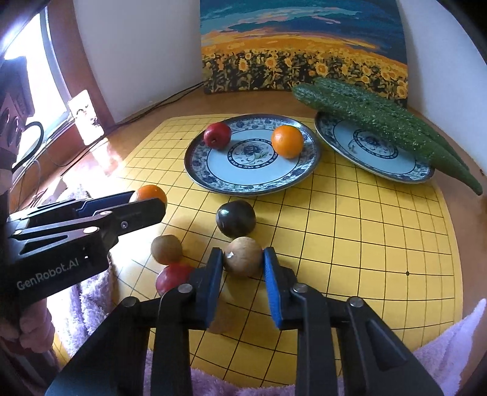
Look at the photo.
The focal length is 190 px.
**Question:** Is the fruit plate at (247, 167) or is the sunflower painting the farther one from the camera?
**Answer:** the sunflower painting

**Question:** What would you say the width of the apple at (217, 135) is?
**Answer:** 0.032 m

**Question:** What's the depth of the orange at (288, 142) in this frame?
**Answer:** 0.170 m

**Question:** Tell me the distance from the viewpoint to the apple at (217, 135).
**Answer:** 0.197 m

